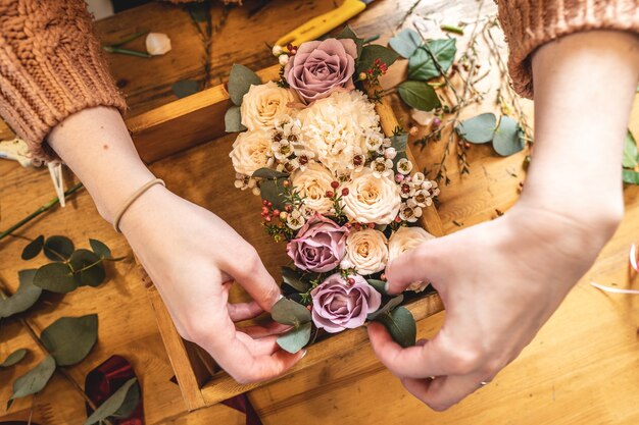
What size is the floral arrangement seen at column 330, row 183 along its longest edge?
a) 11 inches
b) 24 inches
a
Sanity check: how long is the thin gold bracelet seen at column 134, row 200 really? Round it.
2 inches
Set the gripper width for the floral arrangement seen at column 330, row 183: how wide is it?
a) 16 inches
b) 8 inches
b
